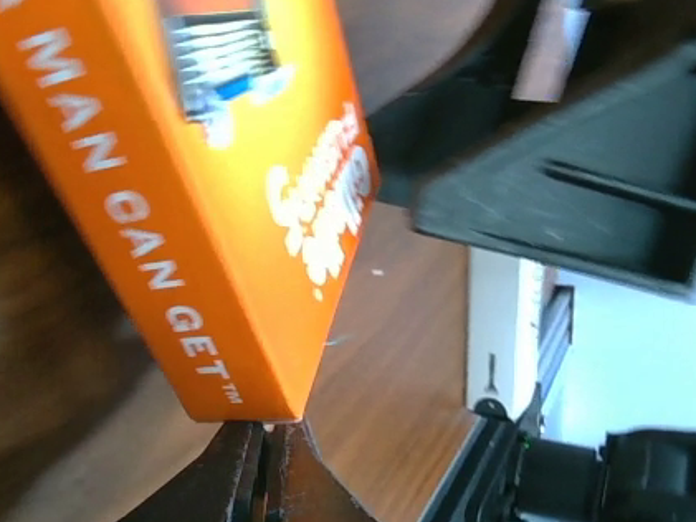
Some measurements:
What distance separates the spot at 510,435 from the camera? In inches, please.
20.2 in

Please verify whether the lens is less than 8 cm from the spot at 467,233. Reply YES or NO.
NO

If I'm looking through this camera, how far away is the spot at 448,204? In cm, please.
16.2 cm

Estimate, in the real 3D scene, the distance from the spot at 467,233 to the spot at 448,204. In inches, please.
0.4 in

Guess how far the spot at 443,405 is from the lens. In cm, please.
38.8 cm

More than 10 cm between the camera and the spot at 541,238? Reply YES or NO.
YES

